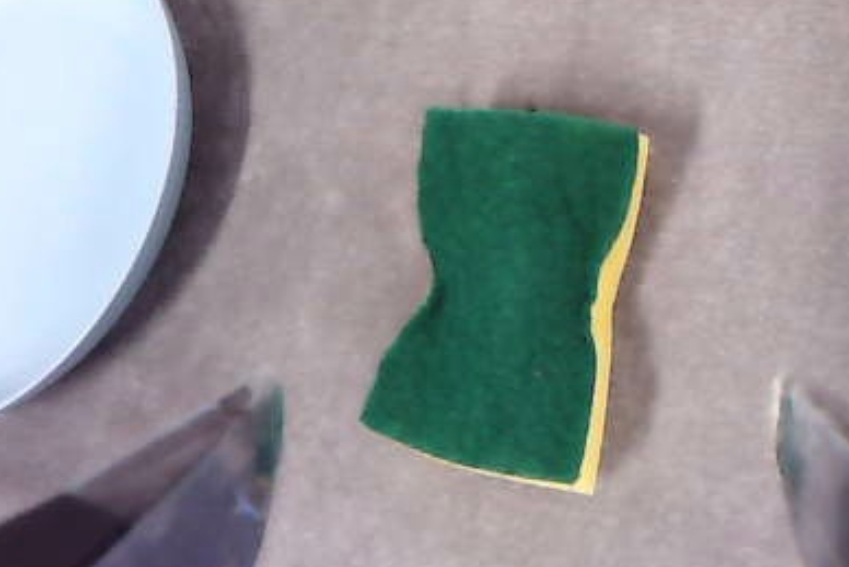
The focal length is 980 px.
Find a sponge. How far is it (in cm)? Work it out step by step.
Location: (528, 423)
Opposite edges: (474, 468), (550, 113)
Apparent size = √((550 − 474)² + (468 − 113)²) = 363 px
Physical size ≈ 10.0 cm
Distance = focal length × physical size ÷ apparent size = 980 × 10.0 ÷ 363 = 27.0 cm
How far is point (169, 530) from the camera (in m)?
0.096
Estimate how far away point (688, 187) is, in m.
0.297
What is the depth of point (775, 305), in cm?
28.1
